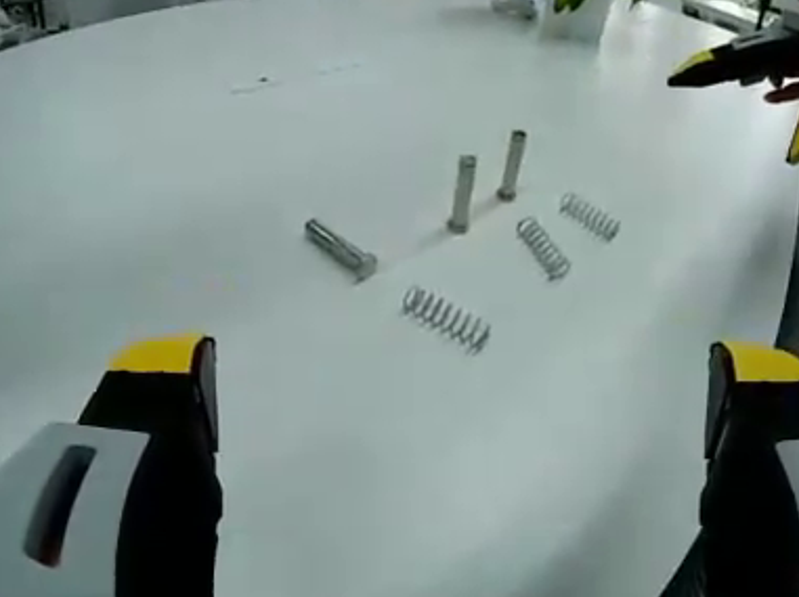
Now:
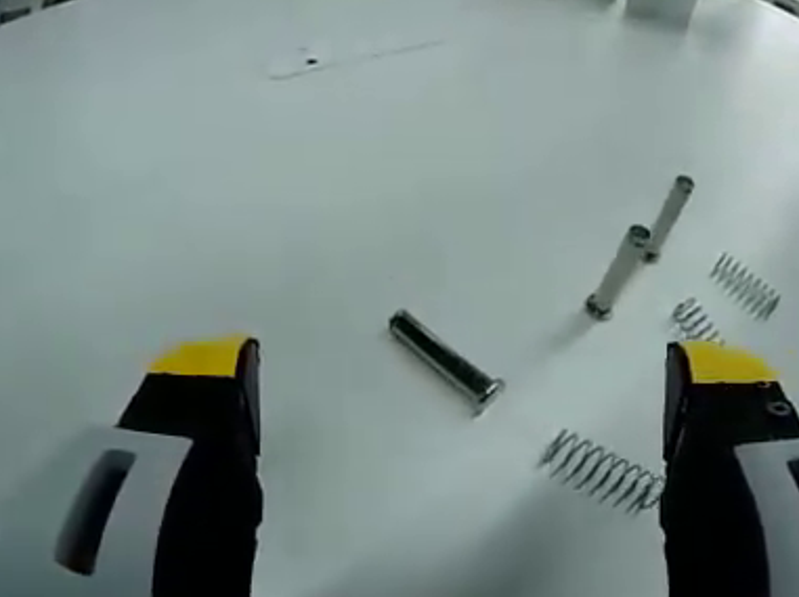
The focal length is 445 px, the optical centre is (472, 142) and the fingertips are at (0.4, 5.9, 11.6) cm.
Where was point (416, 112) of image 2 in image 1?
[345, 112]
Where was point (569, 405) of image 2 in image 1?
[428, 278]
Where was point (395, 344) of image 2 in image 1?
[307, 241]
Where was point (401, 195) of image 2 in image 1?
[325, 163]
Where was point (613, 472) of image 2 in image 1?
[456, 318]
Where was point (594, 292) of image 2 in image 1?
[451, 216]
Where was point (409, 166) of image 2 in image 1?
[334, 146]
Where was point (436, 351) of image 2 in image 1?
[335, 241]
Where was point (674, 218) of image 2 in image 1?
[517, 165]
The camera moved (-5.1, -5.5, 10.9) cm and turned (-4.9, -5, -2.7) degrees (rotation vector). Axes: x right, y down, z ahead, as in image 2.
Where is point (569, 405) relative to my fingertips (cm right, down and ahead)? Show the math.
In image 1: (428, 278)
Lens distortion: too large to triangulate
Estimated depth ≈ 17.1 cm
Right of the camera ≈ 4.3 cm
Down from the camera ≈ 11.8 cm
From the fingertips = (right, down, depth) − fingertips = (4.3, 11.8, 17.1) − (0.4, 5.9, 11.6) = (3.9, 5.9, 5.5) cm
Would closing now pinch that exact spot? no
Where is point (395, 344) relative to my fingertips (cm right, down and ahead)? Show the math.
In image 1: (307, 241)
Lens distortion: noticeable, but triangulation still works here
With the camera's turn undone = (307, 241) rotated by (4.9, 5, 2.7) degrees = (349, 193)
Parallax in y = 193 − 344 = -151 px
Pixels from centre = 193 − 142 = 51 px
Depth = (focal length × move down − pixels from centre × move ahead) ÷ parallax = (445 × (-5.5) − 51 × 10.9) ÷ (-151) = (-2447.5 − 555.9) ÷ (-151) = -3003.4 ÷ (-151) = 19.9 cm
Right of the camera ≈ -3.8 cm
Down from the camera ≈ 9.9 cm
From the fingertips = (right, down, depth) − fingertips = (-3.8, 9.9, 19.9) − (0.4, 5.9, 11.6) = (-4.2, 4.0, 8.3) cm
Would closing now pinch that exact spot? no
